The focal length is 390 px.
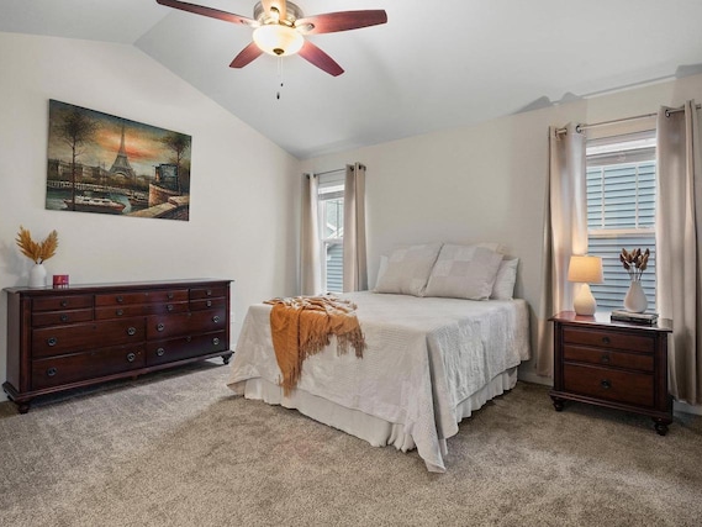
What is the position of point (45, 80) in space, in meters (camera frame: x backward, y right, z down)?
(-3.14, -2.42, -1.45)

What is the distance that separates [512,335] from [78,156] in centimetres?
382

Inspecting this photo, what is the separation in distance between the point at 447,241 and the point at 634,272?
159cm

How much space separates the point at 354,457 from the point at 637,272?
225cm

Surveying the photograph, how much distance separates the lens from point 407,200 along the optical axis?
4.15m

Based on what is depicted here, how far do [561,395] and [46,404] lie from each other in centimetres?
364

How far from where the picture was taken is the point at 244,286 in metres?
4.62

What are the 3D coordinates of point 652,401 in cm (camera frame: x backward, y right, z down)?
(-230, 180, 83)

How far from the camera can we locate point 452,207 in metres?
3.82

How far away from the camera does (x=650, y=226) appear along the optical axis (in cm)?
286

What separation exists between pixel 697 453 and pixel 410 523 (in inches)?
66.8

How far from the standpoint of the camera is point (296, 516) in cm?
157

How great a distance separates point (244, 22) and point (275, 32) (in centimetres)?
20

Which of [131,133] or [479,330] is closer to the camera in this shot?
[479,330]

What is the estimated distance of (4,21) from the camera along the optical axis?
9.31ft

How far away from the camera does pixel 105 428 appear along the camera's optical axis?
242cm

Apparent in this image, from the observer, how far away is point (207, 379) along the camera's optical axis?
3.42 metres

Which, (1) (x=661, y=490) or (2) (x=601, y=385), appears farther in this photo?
(2) (x=601, y=385)

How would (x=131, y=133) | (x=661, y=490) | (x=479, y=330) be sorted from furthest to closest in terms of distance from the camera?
1. (x=131, y=133)
2. (x=479, y=330)
3. (x=661, y=490)

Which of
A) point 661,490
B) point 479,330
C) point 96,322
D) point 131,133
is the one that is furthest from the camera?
point 131,133

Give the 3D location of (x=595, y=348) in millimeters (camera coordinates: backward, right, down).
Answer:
(-2500, 1589, 553)

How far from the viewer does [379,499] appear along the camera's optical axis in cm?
168

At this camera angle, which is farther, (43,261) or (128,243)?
(128,243)
